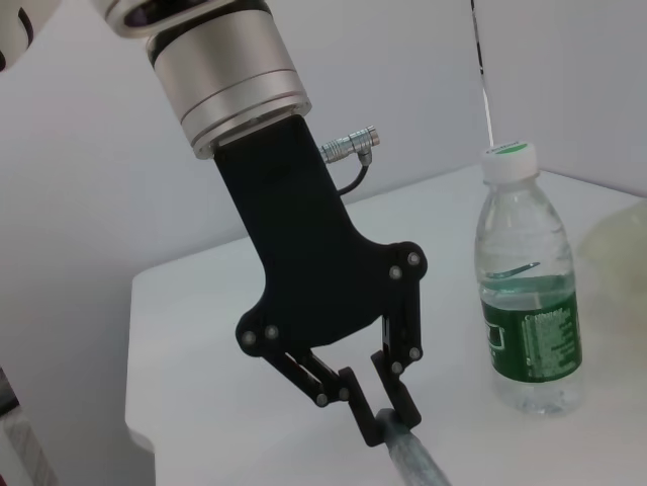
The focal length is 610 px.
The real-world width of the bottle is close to 6cm.
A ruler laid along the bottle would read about 18cm.
